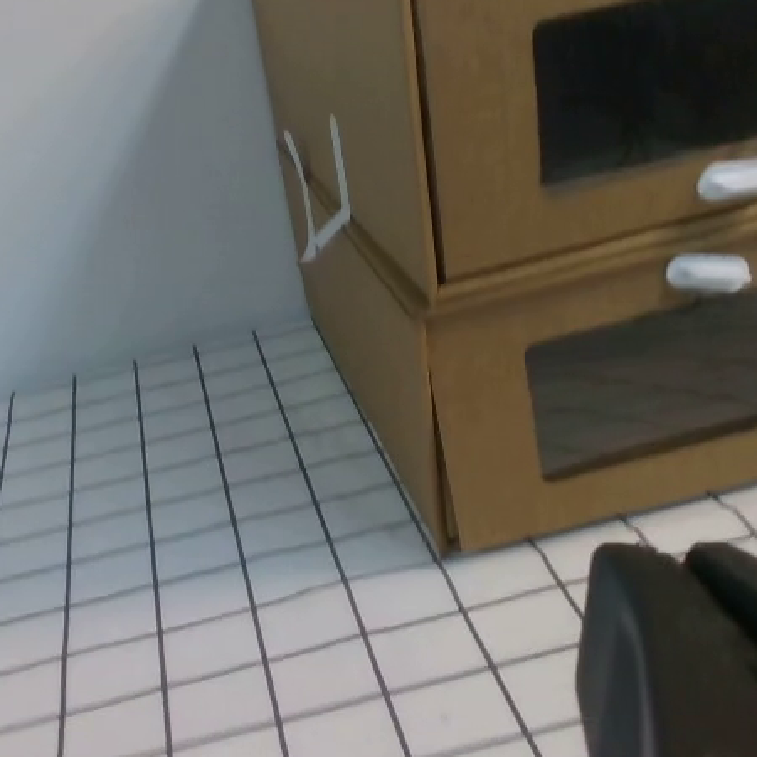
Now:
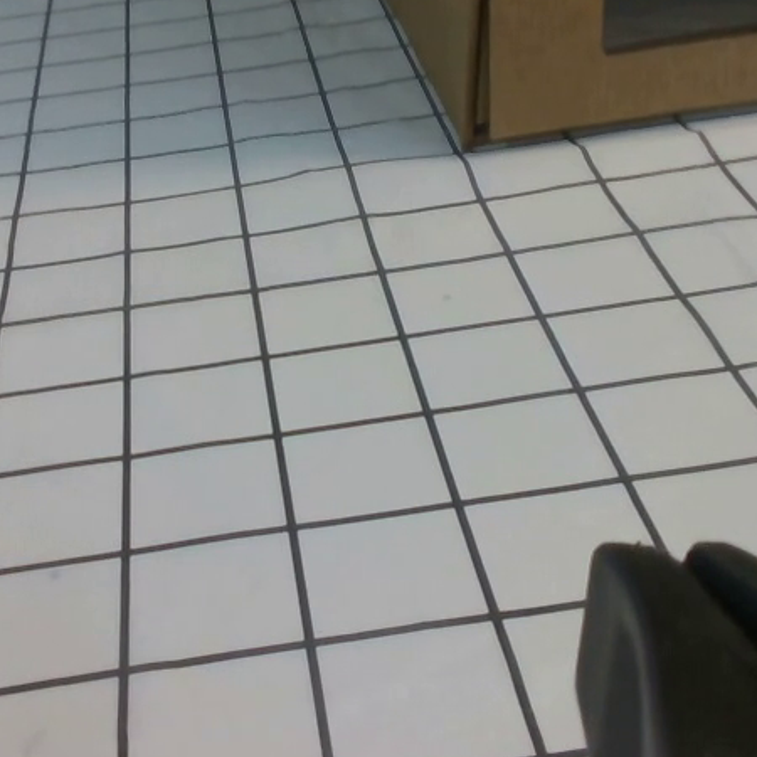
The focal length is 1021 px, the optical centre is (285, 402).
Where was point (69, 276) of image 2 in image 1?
[117, 718]
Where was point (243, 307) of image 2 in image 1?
[270, 741]
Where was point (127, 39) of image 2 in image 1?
[143, 456]
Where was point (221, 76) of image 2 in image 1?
[227, 490]
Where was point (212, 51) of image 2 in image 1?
[218, 464]
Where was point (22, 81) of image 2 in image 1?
[58, 508]
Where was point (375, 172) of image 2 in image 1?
[369, 585]
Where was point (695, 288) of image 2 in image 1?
hidden
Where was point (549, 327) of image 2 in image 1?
[535, 746]
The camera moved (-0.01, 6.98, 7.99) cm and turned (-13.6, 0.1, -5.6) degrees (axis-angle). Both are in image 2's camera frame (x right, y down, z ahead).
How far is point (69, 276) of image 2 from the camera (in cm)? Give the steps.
In image 1: (117, 718)
Lens distortion: small
Corrected for the turn = (117, 718) rotated by (13.6, -0.1, 5.6) degrees = (105, 450)
Disparity in y = 450 - 276 = 174 px
Pixels from centre = 450 - 402 = 48 px
Depth = (focal length * move down - pixels from centre * move ahead) / disparity = (1021 * 6.98 - 48 * 7.99) / 174 = (7126.58 - 383.52) / 174 = 6743.06 / 174 = 38.8 cm
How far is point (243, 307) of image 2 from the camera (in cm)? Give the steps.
In image 1: (270, 741)
Lens distortion: small
Corrected for the turn = (270, 741) rotated by (13.6, -0.1, 5.6) degrees = (249, 485)
Disparity in y = 485 - 307 = 178 px
Pixels from centre = 485 - 402 = 83 px
Depth = (focal length * move down - pixels from centre * move ahead) / disparity = (1021 * 6.98 - 83 * 7.99) / 178 = (7126.58 - 663.17) / 178 = 6463.41 / 178 = 36.3 cm
